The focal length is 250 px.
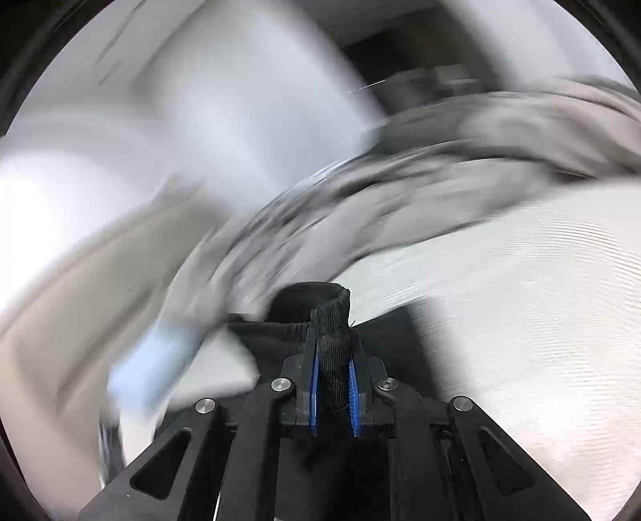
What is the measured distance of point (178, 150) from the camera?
1.111m

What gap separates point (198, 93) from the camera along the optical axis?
36.95 inches

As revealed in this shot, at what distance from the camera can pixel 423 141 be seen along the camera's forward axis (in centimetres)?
53.5

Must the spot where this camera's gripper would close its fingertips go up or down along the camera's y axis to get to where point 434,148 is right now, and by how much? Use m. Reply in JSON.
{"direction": "up", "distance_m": 0.343}

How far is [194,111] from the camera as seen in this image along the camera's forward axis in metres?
1.002

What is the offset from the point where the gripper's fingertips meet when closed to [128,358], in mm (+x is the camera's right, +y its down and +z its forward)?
(-743, 278, 508)

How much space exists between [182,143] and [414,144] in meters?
1.272

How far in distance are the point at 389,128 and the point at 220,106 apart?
3.227 feet

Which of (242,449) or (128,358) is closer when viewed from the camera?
(242,449)

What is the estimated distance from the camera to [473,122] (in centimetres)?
43.0

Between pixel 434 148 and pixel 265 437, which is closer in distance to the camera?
pixel 265 437

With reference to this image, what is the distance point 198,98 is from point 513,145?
4.716ft

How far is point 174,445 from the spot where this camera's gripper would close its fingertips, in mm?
96

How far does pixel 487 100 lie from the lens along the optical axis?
376mm

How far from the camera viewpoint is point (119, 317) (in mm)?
801

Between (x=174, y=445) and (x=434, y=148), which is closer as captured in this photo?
(x=174, y=445)

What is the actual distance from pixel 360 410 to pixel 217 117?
1.451 meters

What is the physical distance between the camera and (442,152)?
0.505 meters

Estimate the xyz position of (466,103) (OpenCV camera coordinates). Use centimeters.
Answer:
(33.1, -41.1, 42.5)

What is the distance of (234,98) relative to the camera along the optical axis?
98.3 cm

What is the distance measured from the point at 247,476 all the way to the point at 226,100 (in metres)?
1.445

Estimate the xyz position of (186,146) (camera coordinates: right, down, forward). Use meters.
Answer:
(-0.831, -0.724, 1.109)

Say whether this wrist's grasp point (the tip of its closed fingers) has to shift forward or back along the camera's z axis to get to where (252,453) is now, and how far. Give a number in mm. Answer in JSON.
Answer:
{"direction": "back", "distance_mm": 85}

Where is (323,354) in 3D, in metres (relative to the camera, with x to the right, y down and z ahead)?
(-0.003, 0.033, 0.095)

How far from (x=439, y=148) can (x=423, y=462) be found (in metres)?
0.631
